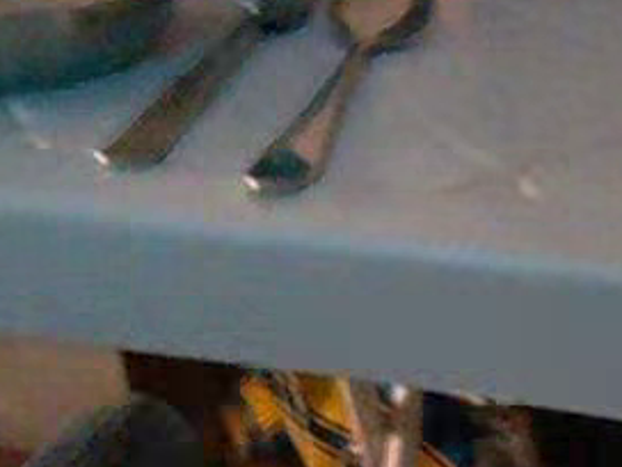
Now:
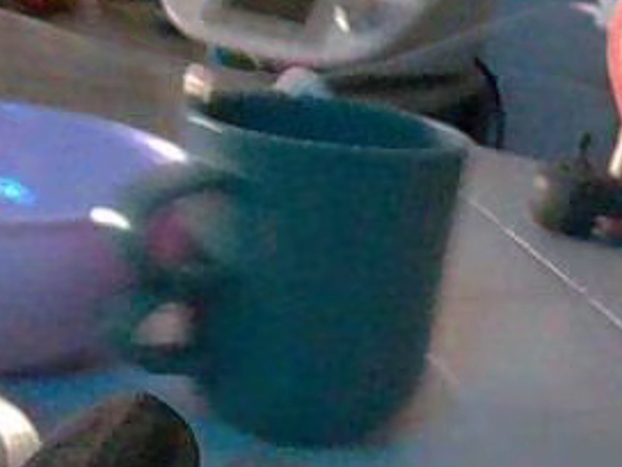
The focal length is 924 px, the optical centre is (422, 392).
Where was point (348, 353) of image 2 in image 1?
out of view
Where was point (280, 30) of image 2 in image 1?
out of view
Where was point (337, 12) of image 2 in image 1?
out of view
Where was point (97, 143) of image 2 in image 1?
out of view
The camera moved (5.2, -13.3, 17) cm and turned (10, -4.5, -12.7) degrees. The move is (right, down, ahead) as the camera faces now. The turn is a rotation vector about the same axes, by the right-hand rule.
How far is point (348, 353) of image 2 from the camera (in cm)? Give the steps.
Same point in image 1: out of view, so can't triangulate
Depth ≈ 25.7 cm
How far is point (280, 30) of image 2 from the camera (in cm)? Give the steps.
Same point in image 1: out of view, so can't triangulate
Depth ≈ 82.3 cm
